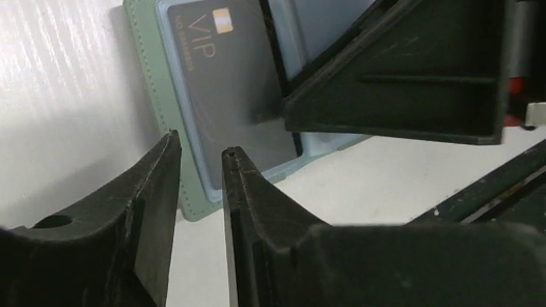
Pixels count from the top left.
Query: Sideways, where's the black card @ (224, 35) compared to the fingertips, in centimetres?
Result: right: 1.0 centimetres
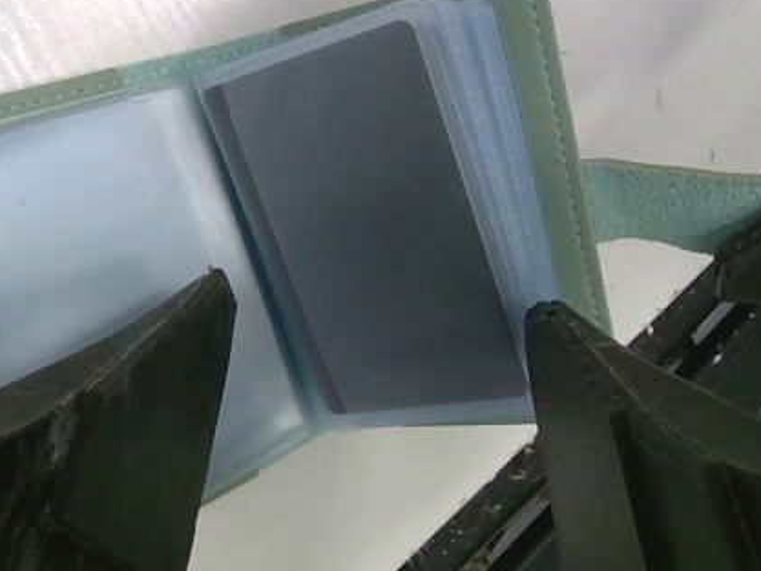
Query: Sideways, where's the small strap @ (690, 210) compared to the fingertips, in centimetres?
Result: right: 6.2 centimetres
